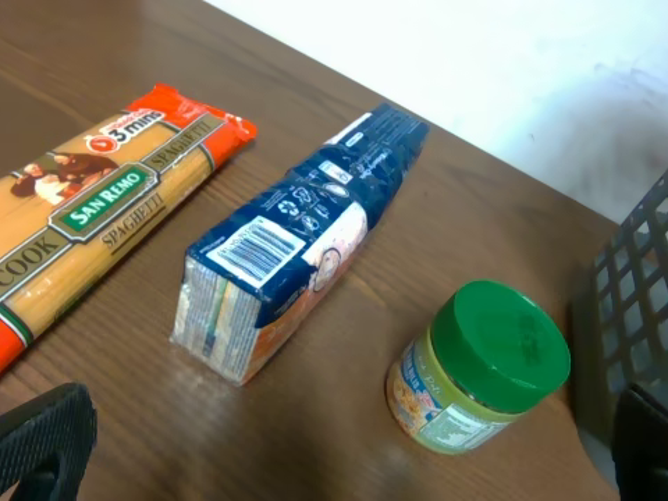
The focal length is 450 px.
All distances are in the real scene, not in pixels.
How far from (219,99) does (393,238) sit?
228 millimetres

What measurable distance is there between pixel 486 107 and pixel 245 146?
1.034 feet

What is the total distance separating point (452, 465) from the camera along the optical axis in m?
0.262

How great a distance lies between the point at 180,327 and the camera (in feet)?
0.783

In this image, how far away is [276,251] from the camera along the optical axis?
226 millimetres

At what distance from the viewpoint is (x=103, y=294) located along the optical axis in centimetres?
25.7

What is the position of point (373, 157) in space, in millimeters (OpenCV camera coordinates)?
(28, -68, 333)

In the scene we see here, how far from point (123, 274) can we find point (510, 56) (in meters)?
0.471

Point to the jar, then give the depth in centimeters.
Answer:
(482, 370), 21.6 centimeters

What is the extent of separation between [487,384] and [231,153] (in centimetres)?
26.4

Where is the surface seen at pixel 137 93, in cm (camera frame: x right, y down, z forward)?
(-18.4, -14.6, 41.0)

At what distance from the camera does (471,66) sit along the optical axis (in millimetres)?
538

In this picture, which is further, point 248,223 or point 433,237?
point 433,237

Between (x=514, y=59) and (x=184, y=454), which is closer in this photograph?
(x=184, y=454)

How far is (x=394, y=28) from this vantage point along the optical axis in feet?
1.790

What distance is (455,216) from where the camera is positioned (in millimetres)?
456

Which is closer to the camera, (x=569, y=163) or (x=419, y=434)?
(x=419, y=434)

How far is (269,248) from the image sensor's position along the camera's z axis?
0.226m
